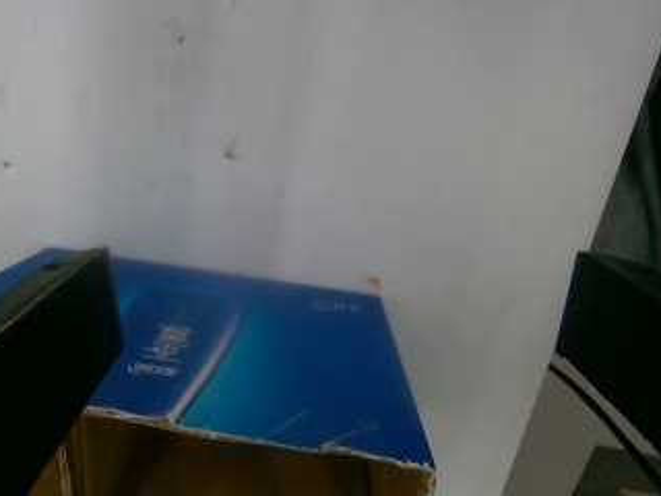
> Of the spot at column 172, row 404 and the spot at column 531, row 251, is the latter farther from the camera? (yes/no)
yes
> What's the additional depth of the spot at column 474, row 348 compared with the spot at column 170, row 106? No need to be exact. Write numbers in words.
three inches
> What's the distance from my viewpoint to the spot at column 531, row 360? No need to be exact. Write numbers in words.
fourteen inches
